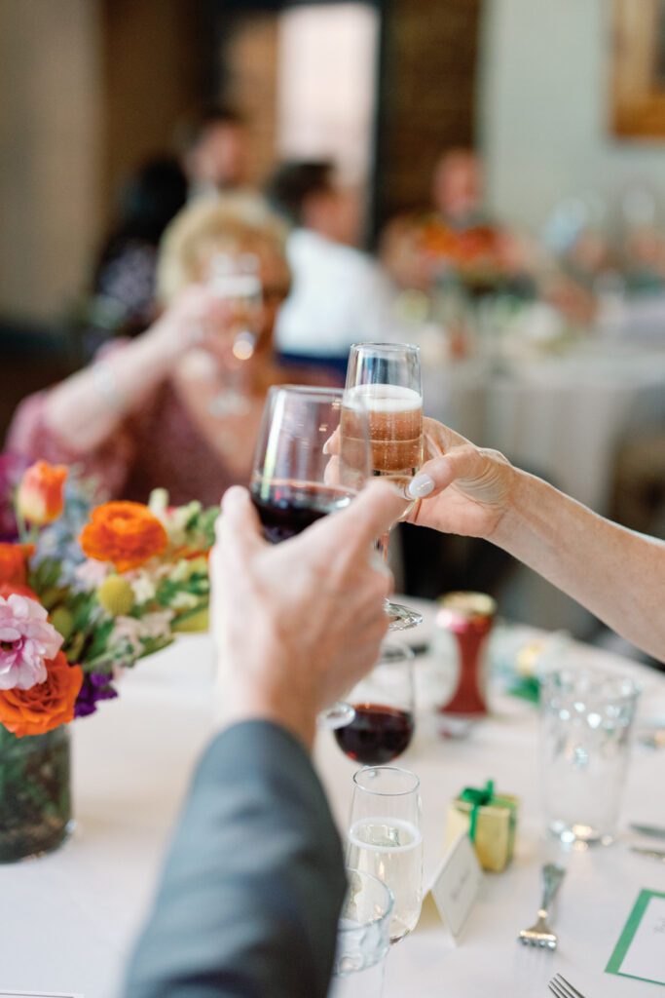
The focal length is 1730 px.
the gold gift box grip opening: 6 cm
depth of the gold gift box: 122 cm
